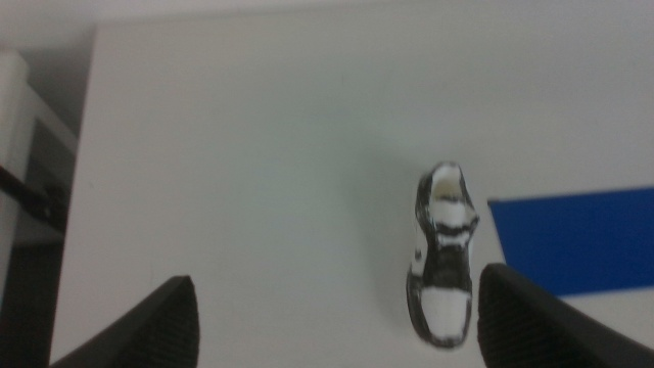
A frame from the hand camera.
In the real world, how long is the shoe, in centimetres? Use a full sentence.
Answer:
Along its longest axis, the shoe measures 15.2 centimetres.
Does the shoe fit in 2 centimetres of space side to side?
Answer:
no
